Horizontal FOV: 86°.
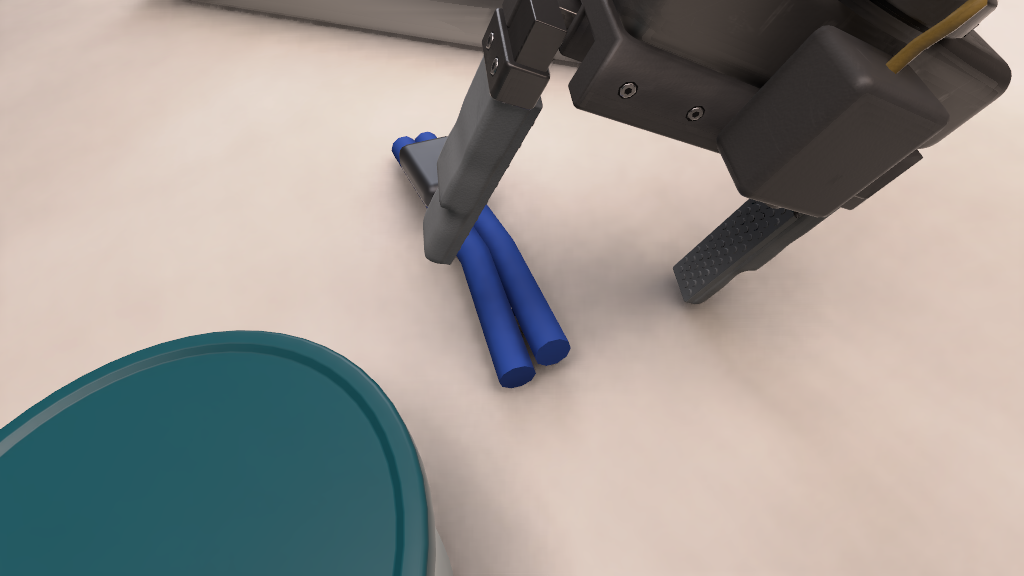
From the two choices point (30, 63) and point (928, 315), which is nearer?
point (928, 315)

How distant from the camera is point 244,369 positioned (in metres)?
0.149

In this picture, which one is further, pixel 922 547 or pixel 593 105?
pixel 922 547

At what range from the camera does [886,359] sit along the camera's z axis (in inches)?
8.79

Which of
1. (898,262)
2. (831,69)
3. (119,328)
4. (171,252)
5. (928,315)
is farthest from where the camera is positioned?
(171,252)

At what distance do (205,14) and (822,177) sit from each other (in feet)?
1.989

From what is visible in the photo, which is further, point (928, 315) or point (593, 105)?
point (928, 315)

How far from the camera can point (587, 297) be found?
260 millimetres

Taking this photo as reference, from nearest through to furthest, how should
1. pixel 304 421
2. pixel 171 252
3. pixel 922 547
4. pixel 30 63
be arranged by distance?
pixel 304 421, pixel 922 547, pixel 171 252, pixel 30 63

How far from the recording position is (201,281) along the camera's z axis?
0.963ft

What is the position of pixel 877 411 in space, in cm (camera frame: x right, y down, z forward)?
(14.0, 4.7, 21.0)

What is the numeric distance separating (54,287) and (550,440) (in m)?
0.289

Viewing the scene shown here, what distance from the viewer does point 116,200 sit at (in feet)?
1.148

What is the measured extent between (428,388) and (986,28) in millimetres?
450

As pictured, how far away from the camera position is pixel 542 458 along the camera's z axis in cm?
21.1

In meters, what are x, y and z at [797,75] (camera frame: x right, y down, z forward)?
(0.063, -0.047, 0.121)

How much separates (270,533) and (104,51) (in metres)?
0.572

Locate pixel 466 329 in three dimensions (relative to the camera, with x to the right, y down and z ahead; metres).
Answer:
(-0.021, 0.019, 0.255)

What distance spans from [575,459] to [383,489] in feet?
0.339

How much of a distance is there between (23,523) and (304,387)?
6.7 cm

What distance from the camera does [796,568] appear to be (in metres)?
0.178

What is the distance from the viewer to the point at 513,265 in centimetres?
25.4

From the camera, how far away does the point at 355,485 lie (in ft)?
0.408
